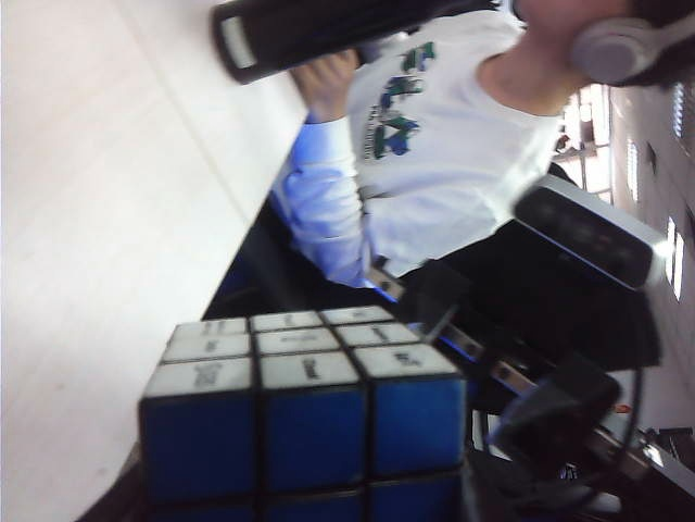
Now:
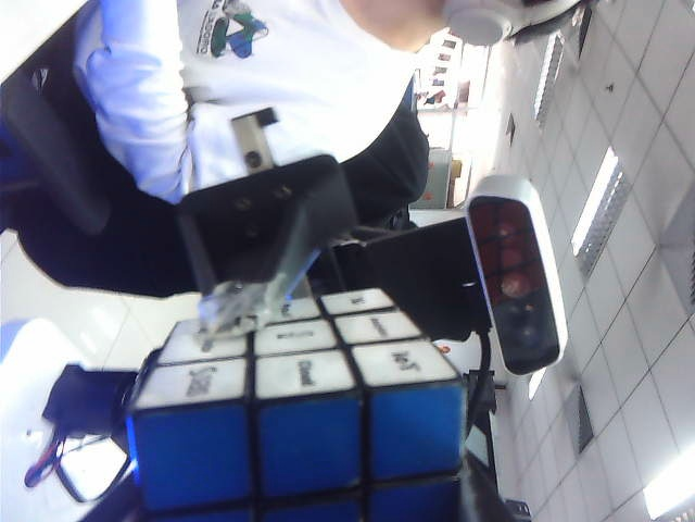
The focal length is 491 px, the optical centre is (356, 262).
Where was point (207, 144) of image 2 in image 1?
[382, 231]
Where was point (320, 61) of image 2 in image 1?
[470, 142]
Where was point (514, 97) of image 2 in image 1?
[647, 125]
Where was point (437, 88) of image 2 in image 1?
[558, 134]
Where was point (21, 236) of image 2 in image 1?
hidden
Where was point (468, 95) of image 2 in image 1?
[593, 133]
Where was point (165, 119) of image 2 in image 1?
[346, 217]
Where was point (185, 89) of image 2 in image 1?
[357, 191]
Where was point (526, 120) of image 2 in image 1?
[667, 145]
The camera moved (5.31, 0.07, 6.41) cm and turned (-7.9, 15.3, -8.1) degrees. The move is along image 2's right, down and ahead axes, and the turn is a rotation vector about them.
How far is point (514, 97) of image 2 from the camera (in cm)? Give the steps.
Match in image 1: (647, 125)
Lens distortion: small
Without the rotation = (647, 125) rotated by (7.9, -15.3, 8.1) degrees = (518, 101)
Shift in x = 518 - 514 = 4 px, too small to triangulate
Estimated depth ≈ 482.3 cm
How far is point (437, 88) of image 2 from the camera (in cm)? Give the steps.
Match in image 1: (558, 134)
Lens distortion: small
Without the rotation = (558, 134) rotated by (7.9, -15.3, 8.1) degrees = (442, 91)
Shift in x = 442 - 437 = 5 px, too small to triangulate
Estimated depth ≈ 477.7 cm
